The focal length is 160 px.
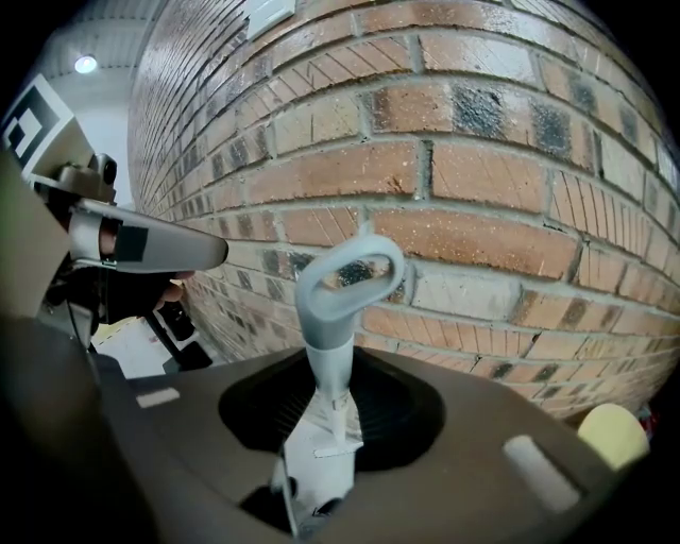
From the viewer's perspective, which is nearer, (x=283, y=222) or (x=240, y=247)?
(x=283, y=222)

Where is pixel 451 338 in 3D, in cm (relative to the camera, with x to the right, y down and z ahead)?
(14.1, 8.8, 17.1)

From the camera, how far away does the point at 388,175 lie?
132mm

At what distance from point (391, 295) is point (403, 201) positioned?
0.11 meters

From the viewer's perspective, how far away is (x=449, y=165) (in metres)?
0.11

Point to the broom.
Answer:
(337, 319)

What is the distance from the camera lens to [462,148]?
0.311 feet

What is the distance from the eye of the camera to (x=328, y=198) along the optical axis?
6.62 inches

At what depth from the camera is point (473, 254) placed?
126 millimetres

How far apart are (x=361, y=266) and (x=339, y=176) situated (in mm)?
101

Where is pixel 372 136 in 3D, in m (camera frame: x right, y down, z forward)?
(0.030, -0.123, 0.122)

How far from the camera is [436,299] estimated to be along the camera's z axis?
16.1cm

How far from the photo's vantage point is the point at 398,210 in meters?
0.14

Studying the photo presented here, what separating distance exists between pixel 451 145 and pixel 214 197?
0.38 m

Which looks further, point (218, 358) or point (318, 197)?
point (218, 358)

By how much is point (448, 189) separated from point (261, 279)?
0.31 m

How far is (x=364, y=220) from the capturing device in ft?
0.53

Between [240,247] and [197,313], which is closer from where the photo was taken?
[240,247]
